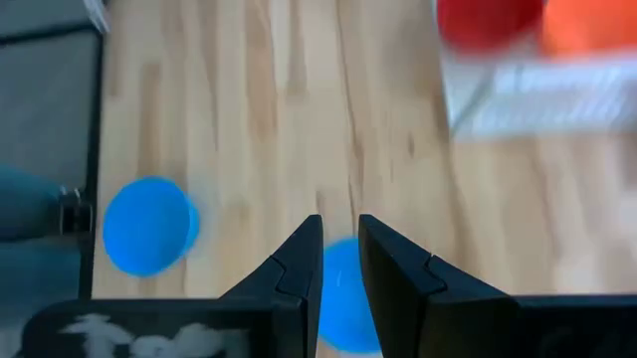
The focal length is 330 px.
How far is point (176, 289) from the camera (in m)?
0.42
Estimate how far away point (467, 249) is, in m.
0.38
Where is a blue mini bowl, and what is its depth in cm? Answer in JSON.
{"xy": [151, 220], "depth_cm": 43.9}
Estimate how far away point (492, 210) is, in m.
0.38
